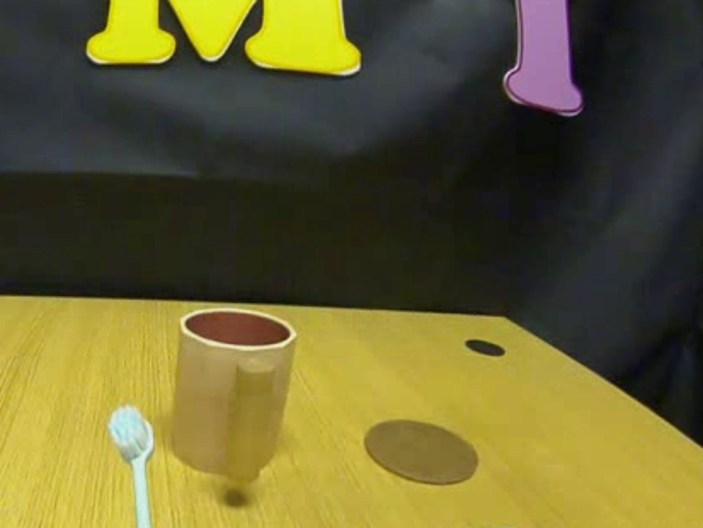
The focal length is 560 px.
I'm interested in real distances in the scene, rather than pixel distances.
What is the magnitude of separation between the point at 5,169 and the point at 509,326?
2.355 feet

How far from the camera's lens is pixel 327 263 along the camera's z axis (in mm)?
714

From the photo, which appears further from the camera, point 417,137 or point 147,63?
point 417,137

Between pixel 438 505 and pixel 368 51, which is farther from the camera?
pixel 368 51

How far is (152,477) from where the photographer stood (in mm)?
284

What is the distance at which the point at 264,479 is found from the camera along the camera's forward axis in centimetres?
31.0

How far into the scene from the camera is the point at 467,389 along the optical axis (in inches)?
20.66

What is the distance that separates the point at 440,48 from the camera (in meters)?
0.708

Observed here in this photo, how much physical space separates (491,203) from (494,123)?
131 mm

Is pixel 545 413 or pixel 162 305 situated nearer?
pixel 545 413

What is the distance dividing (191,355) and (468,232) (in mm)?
556

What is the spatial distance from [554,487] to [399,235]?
44.7 centimetres

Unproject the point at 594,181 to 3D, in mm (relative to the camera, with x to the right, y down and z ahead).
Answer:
(414, -165, 831)

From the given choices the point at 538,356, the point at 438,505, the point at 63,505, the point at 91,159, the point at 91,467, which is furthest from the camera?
the point at 538,356

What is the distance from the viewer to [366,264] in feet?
2.408

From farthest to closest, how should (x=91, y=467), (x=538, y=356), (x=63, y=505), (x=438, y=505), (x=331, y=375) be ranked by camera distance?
(x=538, y=356), (x=331, y=375), (x=438, y=505), (x=91, y=467), (x=63, y=505)

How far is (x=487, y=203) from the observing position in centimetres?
78.1

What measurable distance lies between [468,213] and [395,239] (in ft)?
0.408

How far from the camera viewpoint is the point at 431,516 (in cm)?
30.6

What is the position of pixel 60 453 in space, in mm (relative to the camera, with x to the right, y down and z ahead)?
(-175, 133, 280)

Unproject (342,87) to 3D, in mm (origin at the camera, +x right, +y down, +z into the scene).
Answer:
(5, -254, 672)

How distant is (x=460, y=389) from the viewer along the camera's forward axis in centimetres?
52.1

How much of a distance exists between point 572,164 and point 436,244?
11.65 inches
